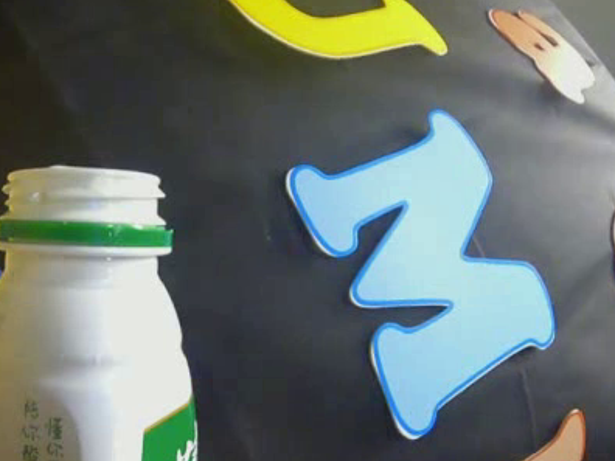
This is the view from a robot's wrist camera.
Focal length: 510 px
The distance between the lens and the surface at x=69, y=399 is 0.07 m.
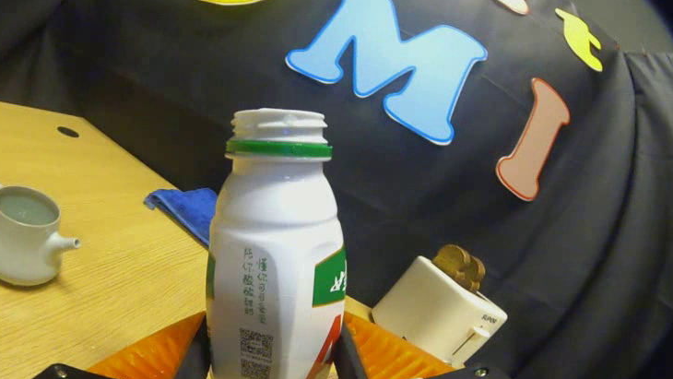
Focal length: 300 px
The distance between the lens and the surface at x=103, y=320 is 0.16 m.
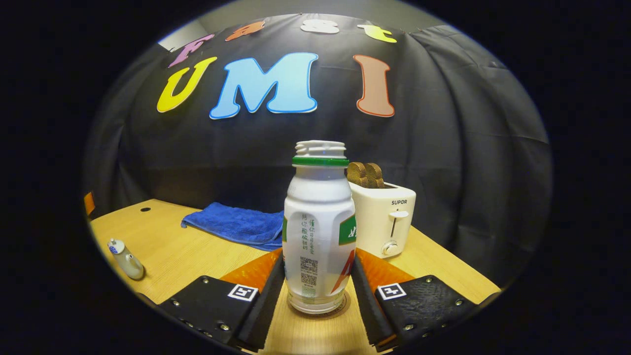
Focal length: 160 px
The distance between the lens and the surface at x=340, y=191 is 0.09 m.
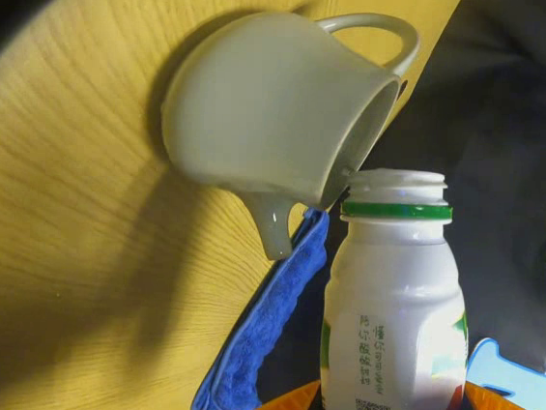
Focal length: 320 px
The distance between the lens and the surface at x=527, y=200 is 0.38 m.
